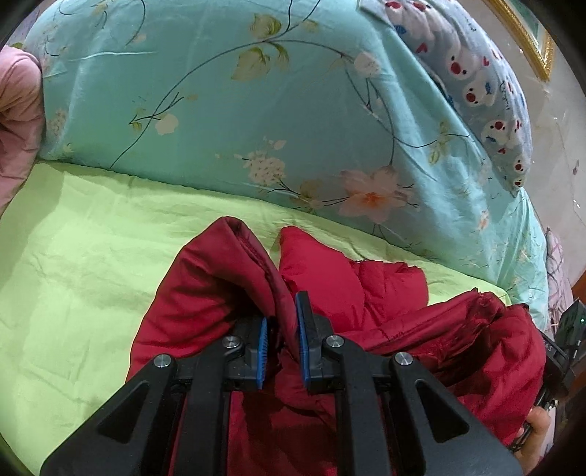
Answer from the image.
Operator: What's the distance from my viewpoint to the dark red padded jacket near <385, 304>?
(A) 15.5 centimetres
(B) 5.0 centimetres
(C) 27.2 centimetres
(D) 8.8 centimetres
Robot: (C)
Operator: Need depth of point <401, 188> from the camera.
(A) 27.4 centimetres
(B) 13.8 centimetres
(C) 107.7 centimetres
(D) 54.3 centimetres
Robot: (A)
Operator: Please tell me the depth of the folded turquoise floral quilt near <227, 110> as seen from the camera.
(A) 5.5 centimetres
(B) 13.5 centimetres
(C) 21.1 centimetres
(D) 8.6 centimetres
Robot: (C)
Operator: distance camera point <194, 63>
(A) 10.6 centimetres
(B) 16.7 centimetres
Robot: (B)
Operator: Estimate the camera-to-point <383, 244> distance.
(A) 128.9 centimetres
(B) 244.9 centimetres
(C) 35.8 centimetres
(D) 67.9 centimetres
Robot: (C)
